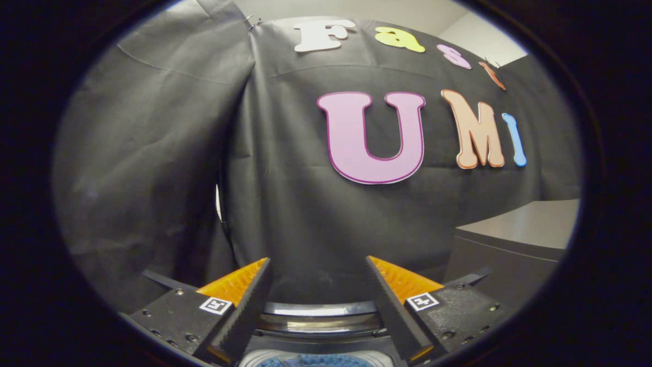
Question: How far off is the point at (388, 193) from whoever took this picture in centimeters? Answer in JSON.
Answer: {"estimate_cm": 42.1}

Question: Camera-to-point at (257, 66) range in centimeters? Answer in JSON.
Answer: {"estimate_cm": 43.4}

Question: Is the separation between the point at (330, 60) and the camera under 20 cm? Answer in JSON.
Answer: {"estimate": false}

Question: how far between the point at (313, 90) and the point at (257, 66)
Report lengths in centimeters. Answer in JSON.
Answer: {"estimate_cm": 23.5}

